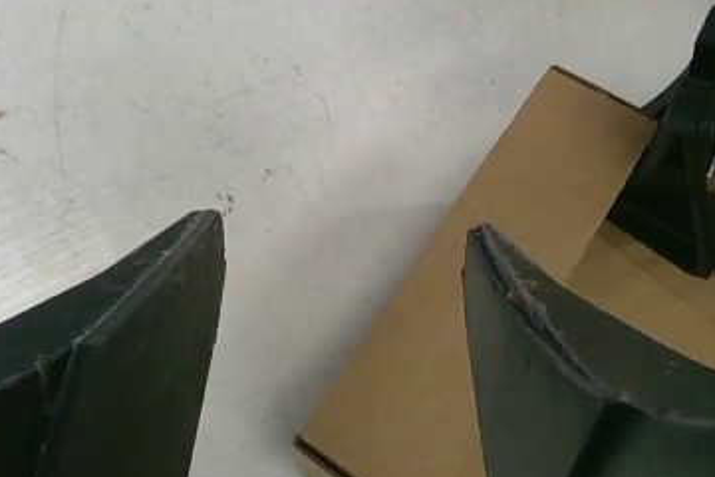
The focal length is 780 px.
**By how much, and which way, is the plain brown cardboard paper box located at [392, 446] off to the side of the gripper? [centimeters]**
1.3 cm right

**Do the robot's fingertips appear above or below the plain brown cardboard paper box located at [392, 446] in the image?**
above

